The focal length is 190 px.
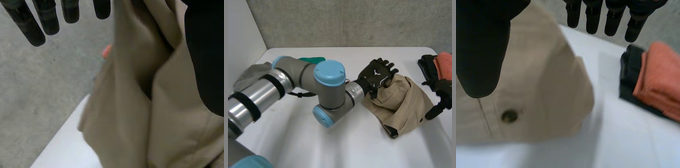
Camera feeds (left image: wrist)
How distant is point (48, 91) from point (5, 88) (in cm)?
15.6

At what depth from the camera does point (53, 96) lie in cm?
73.7

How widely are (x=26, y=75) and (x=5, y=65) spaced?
76 mm

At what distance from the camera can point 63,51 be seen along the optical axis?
0.86 metres

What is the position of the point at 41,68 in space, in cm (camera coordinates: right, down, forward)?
(-27.9, -6.0, 74.1)

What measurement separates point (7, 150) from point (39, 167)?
0.395 ft

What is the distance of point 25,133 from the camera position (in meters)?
0.60

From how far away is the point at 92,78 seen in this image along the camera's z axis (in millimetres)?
948

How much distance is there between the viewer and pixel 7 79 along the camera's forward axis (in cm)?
62.2

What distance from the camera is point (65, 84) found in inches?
31.74

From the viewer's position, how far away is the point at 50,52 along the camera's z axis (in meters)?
0.81

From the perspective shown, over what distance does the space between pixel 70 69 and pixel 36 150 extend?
15.18 inches

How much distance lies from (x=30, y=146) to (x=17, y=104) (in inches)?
5.68

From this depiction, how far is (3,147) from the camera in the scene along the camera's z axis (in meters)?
0.54

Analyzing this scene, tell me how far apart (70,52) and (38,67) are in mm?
205

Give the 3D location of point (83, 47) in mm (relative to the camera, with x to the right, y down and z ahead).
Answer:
(-148, -190, 992)

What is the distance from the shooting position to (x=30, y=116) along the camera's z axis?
63.4 cm

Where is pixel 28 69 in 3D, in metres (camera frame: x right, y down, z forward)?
(-0.311, -0.055, 0.699)
